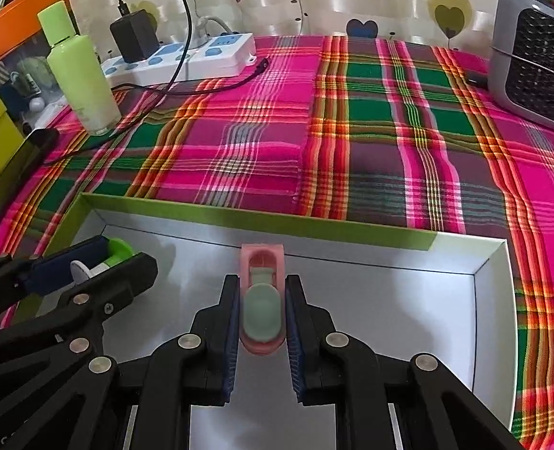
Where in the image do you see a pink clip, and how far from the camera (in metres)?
[261, 306], 0.107 metres

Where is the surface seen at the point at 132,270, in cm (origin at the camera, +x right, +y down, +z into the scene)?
(-6.5, 2.1, 12.1)

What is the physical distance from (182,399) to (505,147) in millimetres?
266

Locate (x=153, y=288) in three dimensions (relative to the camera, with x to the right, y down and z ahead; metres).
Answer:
(-0.069, 0.036, 0.152)

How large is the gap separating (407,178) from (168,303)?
6.33 inches

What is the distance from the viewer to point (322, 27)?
335 millimetres

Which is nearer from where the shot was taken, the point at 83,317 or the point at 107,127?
the point at 83,317

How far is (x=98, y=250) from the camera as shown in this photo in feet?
0.462

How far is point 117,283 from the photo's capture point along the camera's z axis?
11.1cm

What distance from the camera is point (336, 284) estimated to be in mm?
142

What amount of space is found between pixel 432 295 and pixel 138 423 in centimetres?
13.6

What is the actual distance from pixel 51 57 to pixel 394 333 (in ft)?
1.121

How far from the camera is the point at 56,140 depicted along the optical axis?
10.46 inches

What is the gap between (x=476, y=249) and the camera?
113 mm

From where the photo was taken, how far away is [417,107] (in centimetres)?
21.8

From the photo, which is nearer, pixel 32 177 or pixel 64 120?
pixel 32 177

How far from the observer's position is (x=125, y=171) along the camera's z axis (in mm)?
215
